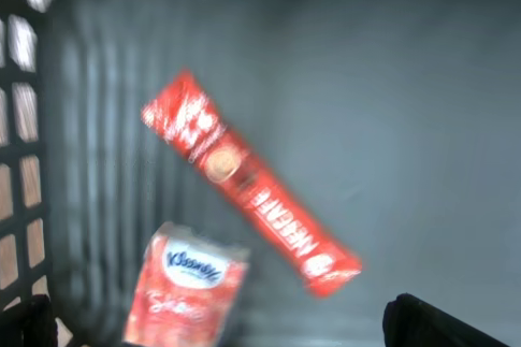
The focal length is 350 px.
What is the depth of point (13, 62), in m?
0.159
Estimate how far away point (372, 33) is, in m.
0.186
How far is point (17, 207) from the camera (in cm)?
17.2
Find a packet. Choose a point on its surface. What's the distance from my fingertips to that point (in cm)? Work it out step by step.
Where the fingertips would meet: pixel (222, 313), depth ≈ 9.5 cm
Packet: pixel (192, 275), depth ≈ 19.4 cm
Forward = object depth − fingertip depth = 19.4 − 9.5 = 9.9 cm
Right of the fingertips ≈ -1.7 cm
Down from the fingertips ≈ 1.4 cm
Total distance = √(forward² + right² + down²) = √(9.9² + (-1.7)² + 1.4²) = 10.1 cm
